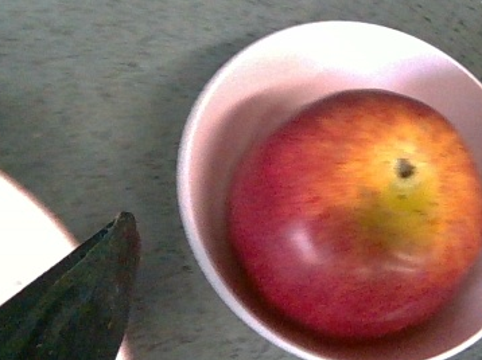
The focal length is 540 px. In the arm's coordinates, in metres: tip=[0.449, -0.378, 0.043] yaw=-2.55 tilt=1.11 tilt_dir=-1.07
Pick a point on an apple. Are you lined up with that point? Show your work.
Apple: at (356, 211)
Spot straight below the gripper: (291, 308)
Error right in the image ≈ 0.012 m
Error up in the image ≈ 0.020 m
Image right, in the arm's axes = (cos(yaw), sin(yaw)) = (cos(-2.55), sin(-2.55)) = (-0.830, -0.558)
Image up, in the arm's axes = (-sin(yaw), cos(yaw)) = (0.558, -0.830)
Move = error right * image right + error up * image up = 0.012 * (-0.830, -0.558) + 0.020 * (0.558, -0.830) = (0.001, -0.023) m
Target = tip + move = (0.449, -0.378) + (0.001, -0.023) = (0.450, -0.401) m
Length of the move = sqrt(0.001^2 + (-0.023)^2) = 0.023 m
Lined up (within 0.02 m)? 0.023 >= 0.02, so no
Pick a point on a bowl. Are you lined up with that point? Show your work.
Bowl: at (241, 109)
Spot straight below the gripper: (291, 308)
Error right in the image ≈ -0.018 m
Error up in the image ≈ 0.069 m
Image right, in the arm's axes = (cos(yaw), sin(yaw)) = (cos(-2.55), sin(-2.55)) = (-0.830, -0.558)
Image up, in the arm's axes = (-sin(yaw), cos(yaw)) = (0.558, -0.830)
Move = error right * image right + error up * image up = -0.018 * (-0.830, -0.558) + 0.069 * (0.558, -0.830) = (0.053, -0.047) m
Target = tip + move = (0.449, -0.378) + (0.053, -0.047) = (0.502, -0.425) m
Length of the move = sqrt(0.053^2 + (-0.047)^2) = 0.071 m
Lined up (within 0.02 m)? 0.071 >= 0.02, so no
